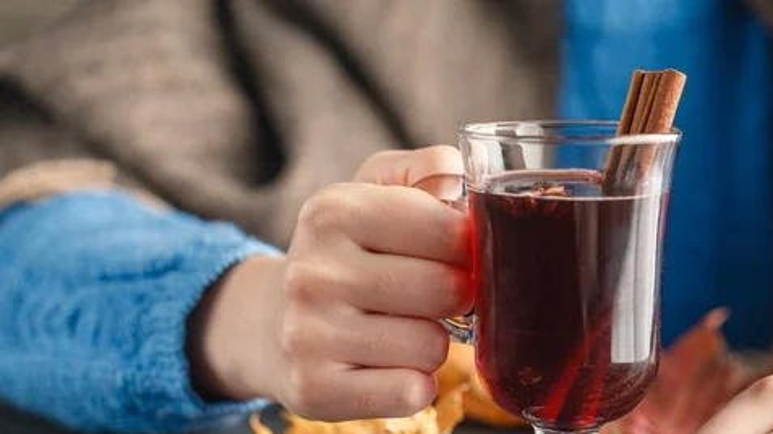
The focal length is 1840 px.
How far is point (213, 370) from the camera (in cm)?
78.7
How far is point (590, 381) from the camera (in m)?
0.62
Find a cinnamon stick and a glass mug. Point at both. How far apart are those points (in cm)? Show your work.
Cinnamon stick: at (642, 122), depth ~ 62.7 cm
Glass mug: at (564, 310), depth ~ 61.5 cm
Difference in the image plane ~ 7.0 cm
Depth difference = 62.7 - 61.5 = 1.2 cm
Straight-line distance = sqrt(difference in the image plane**2 + depth difference**2) = sqrt(7.0**2 + 1.2**2) = 7.1 cm
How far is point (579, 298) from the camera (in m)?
0.61
